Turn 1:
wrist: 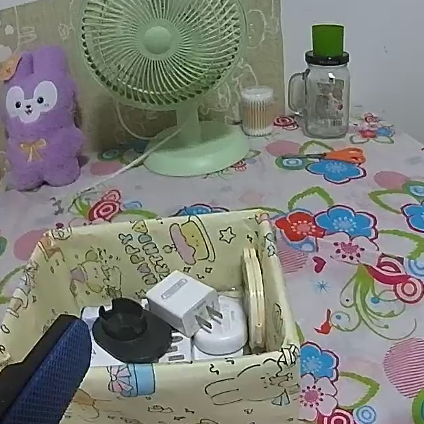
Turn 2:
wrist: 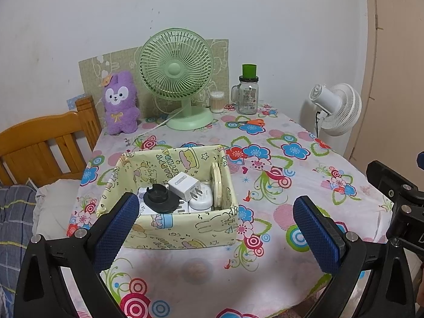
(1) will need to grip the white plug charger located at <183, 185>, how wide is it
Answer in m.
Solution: The white plug charger located at <183, 185>: about 0.06 m.
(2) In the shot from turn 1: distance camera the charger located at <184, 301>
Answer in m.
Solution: About 0.32 m from the camera.
